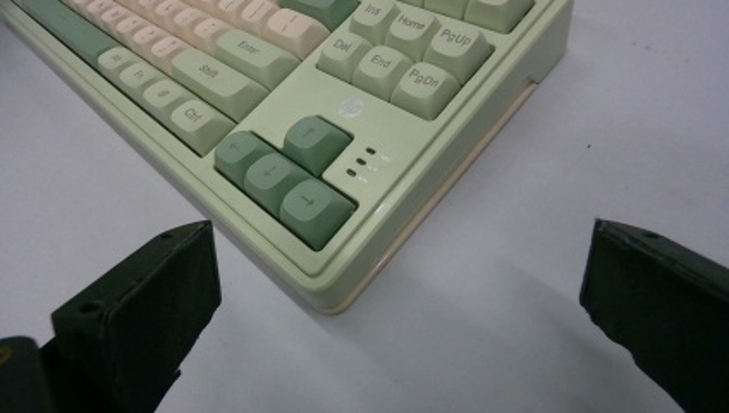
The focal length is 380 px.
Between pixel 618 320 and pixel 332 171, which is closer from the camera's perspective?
pixel 618 320

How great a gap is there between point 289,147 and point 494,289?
0.082 m

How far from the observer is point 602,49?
6.30 inches

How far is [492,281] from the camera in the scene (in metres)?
0.119

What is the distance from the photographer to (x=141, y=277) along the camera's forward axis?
65 mm

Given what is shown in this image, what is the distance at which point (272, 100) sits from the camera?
0.145 meters

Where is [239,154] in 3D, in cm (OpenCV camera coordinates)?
(-4.3, -1.8, 12.8)

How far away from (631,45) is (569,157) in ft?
0.220

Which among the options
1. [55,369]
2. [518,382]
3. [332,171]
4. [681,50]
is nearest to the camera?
[55,369]

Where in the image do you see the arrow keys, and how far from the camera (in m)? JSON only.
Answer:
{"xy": [287, 176], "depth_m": 0.121}

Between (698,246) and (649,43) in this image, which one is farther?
(649,43)

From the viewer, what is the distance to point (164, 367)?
0.069 metres

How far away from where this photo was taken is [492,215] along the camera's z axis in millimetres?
130

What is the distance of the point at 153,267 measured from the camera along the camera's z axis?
0.067m

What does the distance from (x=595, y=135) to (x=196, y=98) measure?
0.156 metres

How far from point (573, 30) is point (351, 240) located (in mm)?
145

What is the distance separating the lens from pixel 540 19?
0.134m

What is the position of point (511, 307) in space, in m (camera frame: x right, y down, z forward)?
(0.045, 0.031, 0.114)
